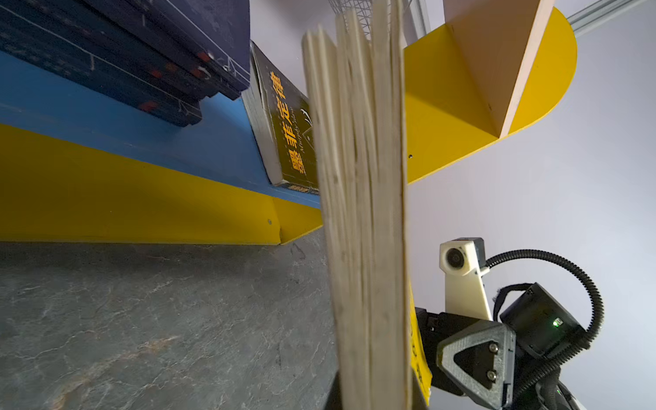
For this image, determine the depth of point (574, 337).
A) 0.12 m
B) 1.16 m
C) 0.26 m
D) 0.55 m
C
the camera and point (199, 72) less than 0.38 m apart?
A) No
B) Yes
B
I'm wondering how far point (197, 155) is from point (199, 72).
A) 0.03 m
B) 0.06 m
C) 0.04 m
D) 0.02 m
B
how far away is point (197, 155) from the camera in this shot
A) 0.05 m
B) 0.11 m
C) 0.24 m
C
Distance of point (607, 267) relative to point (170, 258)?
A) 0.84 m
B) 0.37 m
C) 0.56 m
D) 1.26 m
A
